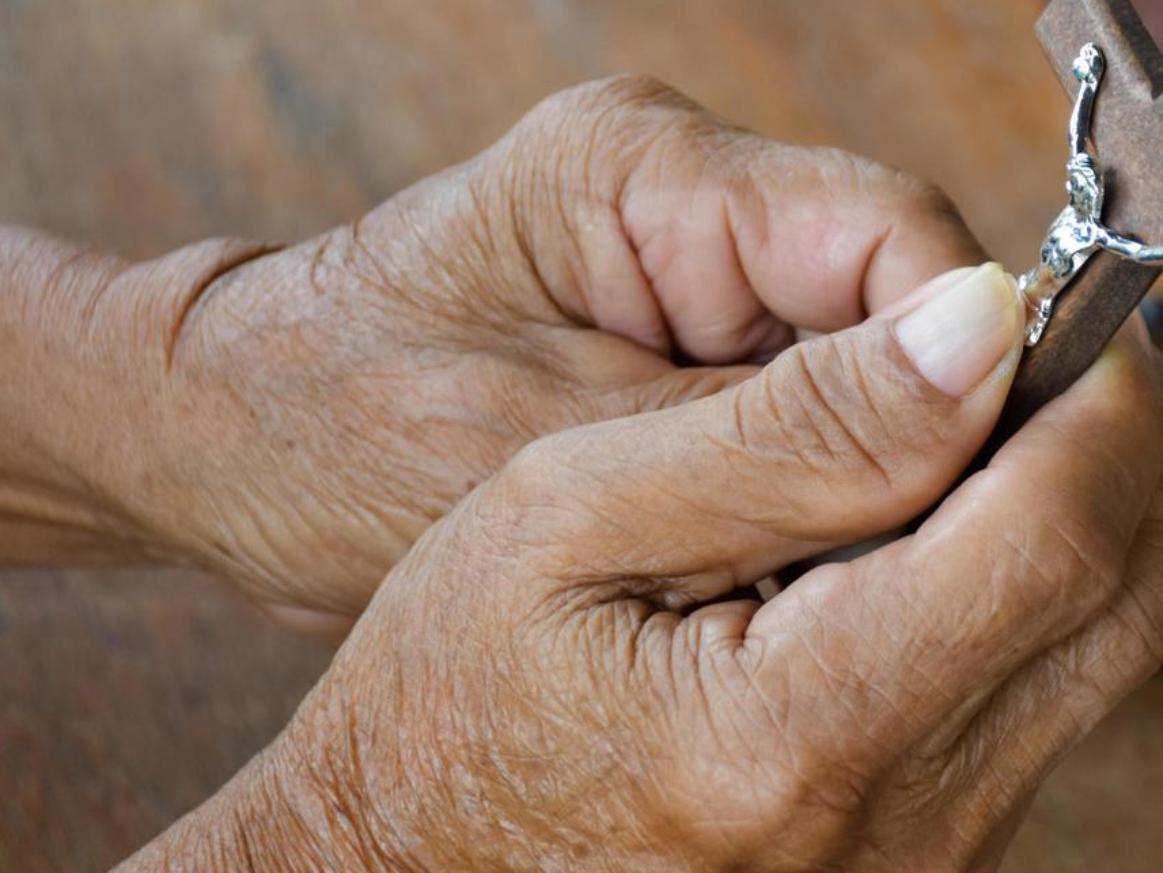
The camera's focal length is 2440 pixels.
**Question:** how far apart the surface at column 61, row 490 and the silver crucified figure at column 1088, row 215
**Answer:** 16.1 cm

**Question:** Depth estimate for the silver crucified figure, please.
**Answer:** 29.5 cm

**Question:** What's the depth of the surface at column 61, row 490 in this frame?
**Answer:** 35.6 cm

